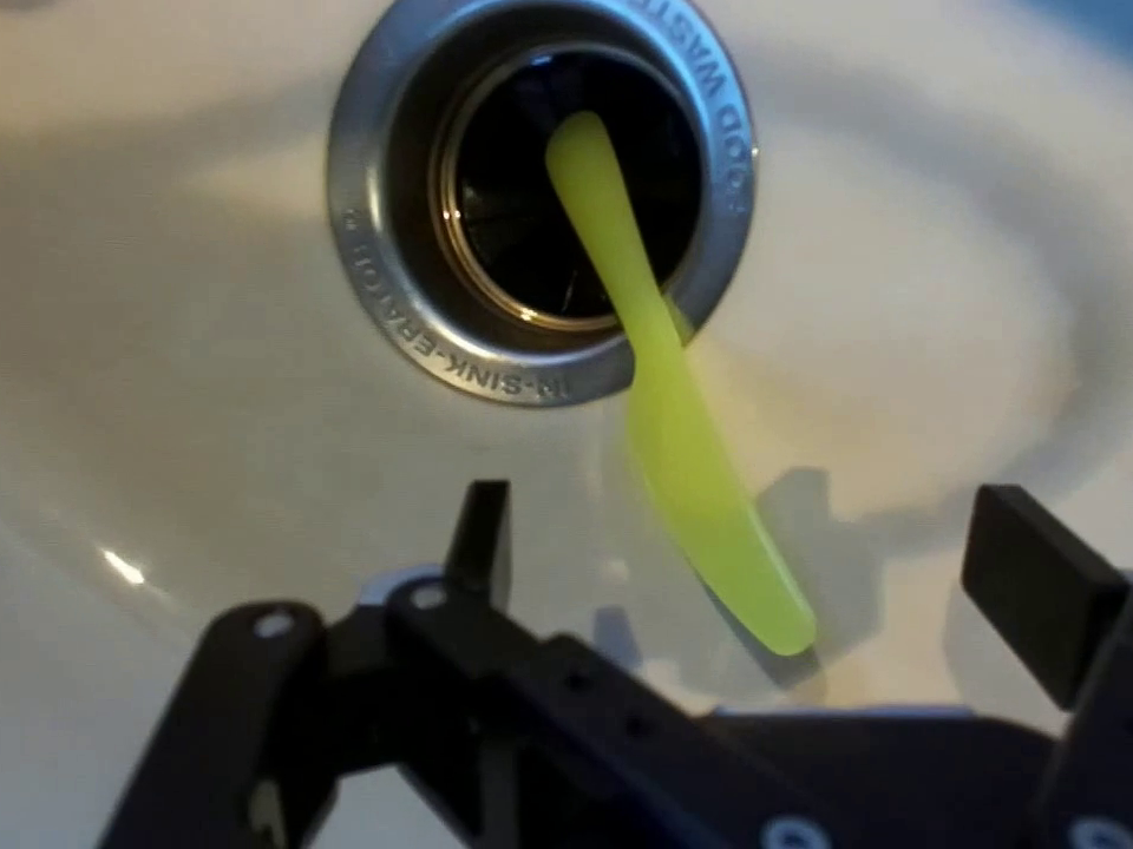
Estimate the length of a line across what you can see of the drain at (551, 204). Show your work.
True size ≈ 11.3 cm
Edges: (327, 204), (753, 204)
Size in the image = 753 - 327 = 426 px
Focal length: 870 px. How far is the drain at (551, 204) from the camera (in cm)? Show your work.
Distance from the camera = focal length × true size / size in the image = 870 × 11.3 / 426 = 23.1 cm
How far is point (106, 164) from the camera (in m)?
0.24
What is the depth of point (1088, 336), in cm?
19.4
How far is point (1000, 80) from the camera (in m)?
0.19
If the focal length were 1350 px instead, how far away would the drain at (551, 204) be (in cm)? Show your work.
Distance from the camera = focal length × true size / size in the image = 1350 × 11.3 / 426 = 35.8 cm
